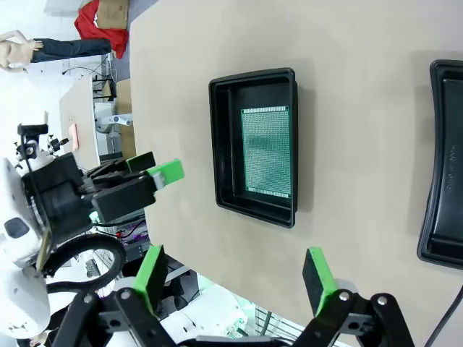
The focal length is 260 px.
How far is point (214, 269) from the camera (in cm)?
49.2
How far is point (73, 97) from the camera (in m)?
1.550
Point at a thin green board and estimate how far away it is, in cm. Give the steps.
Pixel: (265, 126)
Endpoints: (265, 107), (269, 194)
Apparent size = sqrt((269 - 265)^2 + (194 - 107)^2) = 87 px
Physical size: about 12.0 cm
Depth = focal length * physical size / apparent size = 260 * 12.0 / 87 = 35.9 cm
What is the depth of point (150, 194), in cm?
24.5
